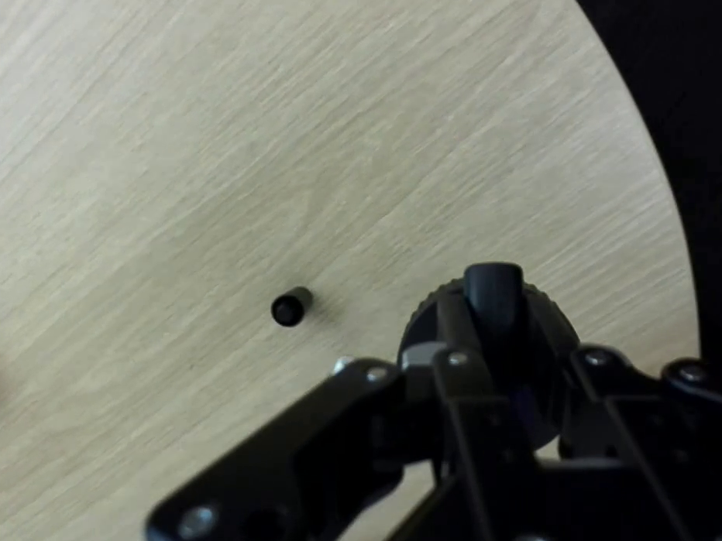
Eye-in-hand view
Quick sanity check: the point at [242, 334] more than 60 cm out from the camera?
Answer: Nope
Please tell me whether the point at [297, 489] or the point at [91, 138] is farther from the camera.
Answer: The point at [91, 138]
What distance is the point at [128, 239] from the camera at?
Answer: 34.6 cm
